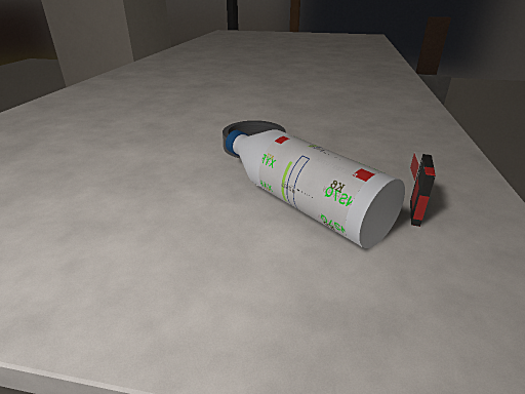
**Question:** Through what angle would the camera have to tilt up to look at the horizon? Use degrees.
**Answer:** ~32°

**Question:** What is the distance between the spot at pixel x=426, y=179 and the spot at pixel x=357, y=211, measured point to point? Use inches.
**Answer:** ~3.4 inches

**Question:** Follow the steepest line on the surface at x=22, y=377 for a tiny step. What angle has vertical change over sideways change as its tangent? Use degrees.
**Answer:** ~90°

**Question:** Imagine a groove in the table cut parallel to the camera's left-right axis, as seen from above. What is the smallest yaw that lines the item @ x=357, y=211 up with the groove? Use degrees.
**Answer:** ~49°

